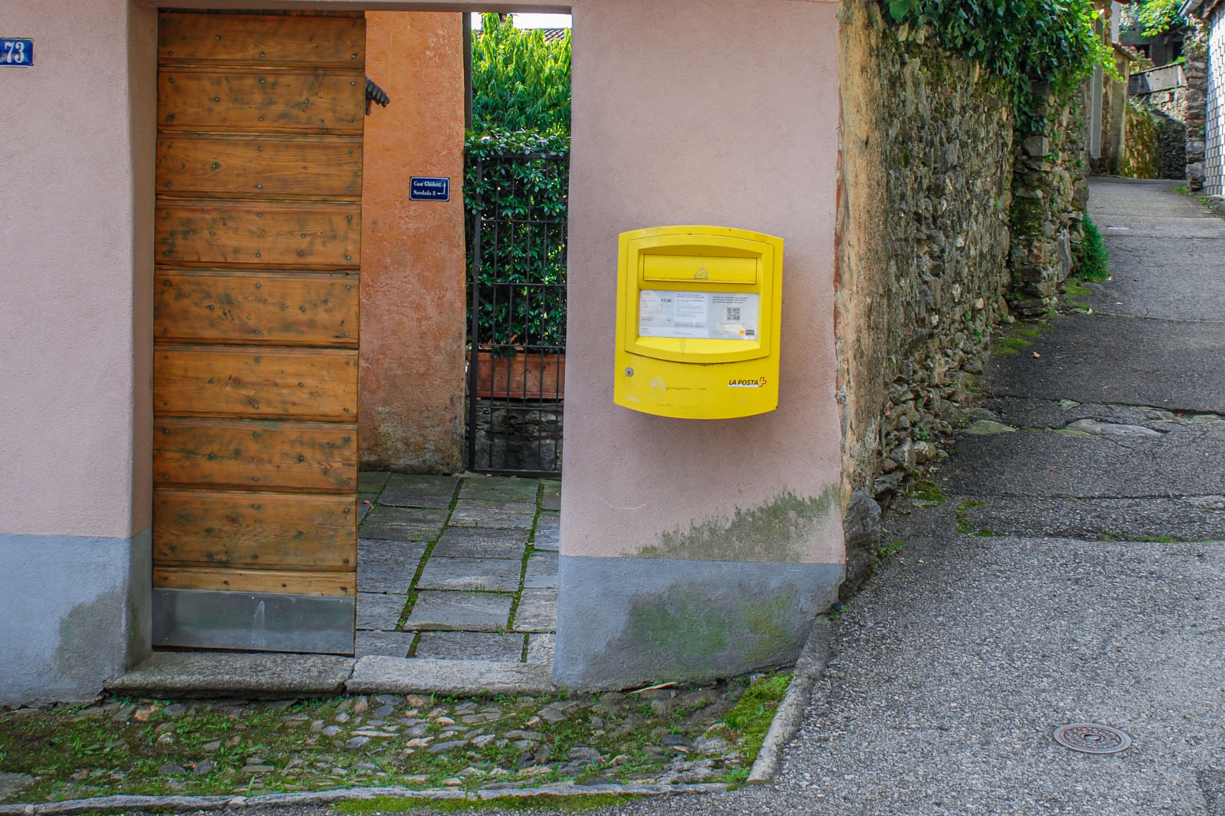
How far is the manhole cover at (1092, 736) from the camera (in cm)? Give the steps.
Edge pixels: (1053, 737), (1131, 739)
Real size: about 22.7 cm
Size in the image = sqrt((1131 - 1053)^2 + (739 - 737)^2) = 78 px
Focal length: about 1160 px
Distance = focal length * real size / size in the image = 1160 * 22.7 / 78 = 337.6 cm
